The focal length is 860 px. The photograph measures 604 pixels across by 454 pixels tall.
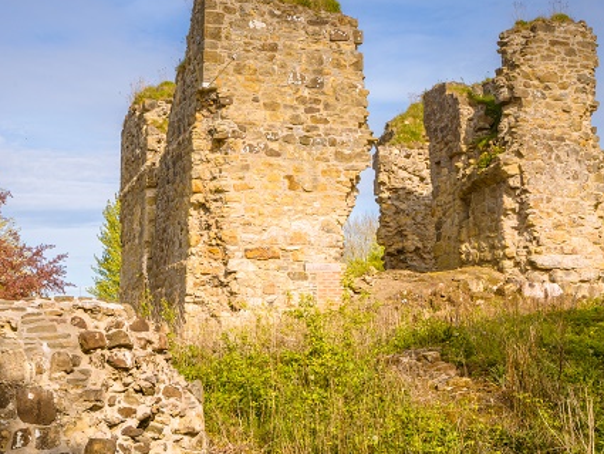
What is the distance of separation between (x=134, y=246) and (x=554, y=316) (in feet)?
25.7

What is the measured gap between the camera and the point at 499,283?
16.1 meters

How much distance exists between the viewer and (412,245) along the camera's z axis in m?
19.6

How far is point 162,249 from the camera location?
14.3 meters

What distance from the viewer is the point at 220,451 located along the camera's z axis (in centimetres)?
795

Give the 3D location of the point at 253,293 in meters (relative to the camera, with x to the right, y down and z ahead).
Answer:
(-0.71, 0.98, 12.52)

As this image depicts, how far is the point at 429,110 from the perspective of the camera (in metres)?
19.4

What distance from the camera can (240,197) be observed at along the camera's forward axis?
12684 mm

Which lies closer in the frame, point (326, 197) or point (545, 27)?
point (326, 197)

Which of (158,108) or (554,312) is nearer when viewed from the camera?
(554,312)

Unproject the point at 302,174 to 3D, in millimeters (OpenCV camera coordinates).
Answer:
(-9, -793, 13075)

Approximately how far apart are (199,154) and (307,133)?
1.71m

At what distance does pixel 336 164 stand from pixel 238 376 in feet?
16.3

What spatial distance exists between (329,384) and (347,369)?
0.26m

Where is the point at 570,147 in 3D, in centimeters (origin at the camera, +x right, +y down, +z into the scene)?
(497, -148, 1666)

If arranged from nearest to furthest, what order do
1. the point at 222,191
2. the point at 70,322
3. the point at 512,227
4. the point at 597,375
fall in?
the point at 70,322
the point at 597,375
the point at 222,191
the point at 512,227

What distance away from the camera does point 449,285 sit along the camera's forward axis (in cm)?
1577

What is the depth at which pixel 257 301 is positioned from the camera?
41.0ft

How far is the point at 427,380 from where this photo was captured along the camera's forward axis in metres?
9.72

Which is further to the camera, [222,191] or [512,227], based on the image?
[512,227]

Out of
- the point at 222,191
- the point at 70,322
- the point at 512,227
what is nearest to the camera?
the point at 70,322

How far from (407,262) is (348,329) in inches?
374

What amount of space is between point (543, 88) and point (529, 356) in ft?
26.9
